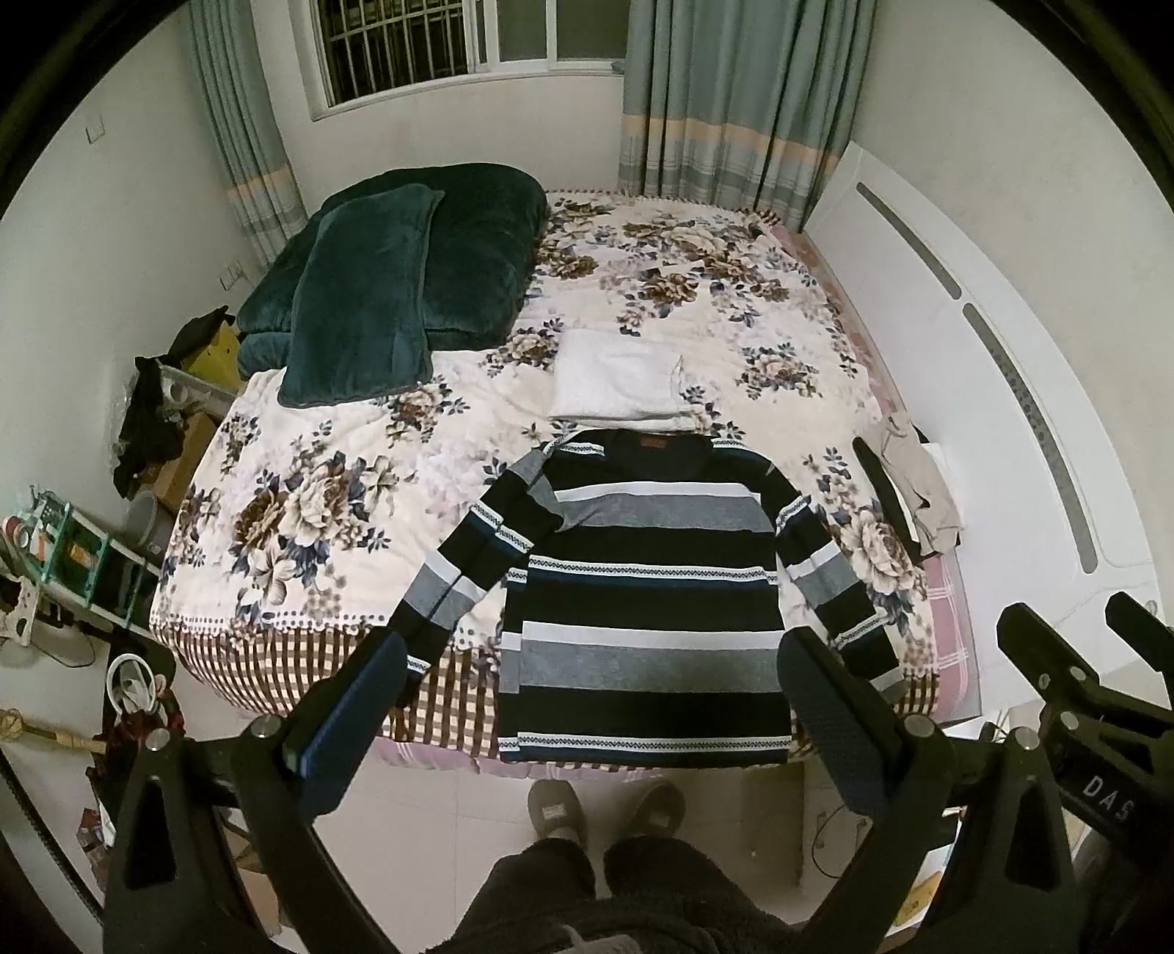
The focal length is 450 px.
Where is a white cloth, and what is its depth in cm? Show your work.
Pixel: (613, 379)
Edges: (553, 375), (681, 385)
Apparent span = √((681 − 553)² + (385 − 375)²) = 128 px
Actual span ≈ 26.4 cm
Depth = focal length × actual span / apparent span = 450 × 26.4 / 128 = 92.8 cm
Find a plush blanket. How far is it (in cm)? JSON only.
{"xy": [312, 518], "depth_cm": 76.7}
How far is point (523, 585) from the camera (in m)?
0.710
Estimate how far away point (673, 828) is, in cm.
84.6
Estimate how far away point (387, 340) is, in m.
0.909
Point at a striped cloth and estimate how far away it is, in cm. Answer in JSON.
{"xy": [637, 551], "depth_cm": 74.4}
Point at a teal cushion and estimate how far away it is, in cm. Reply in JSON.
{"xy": [360, 343], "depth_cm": 89.7}
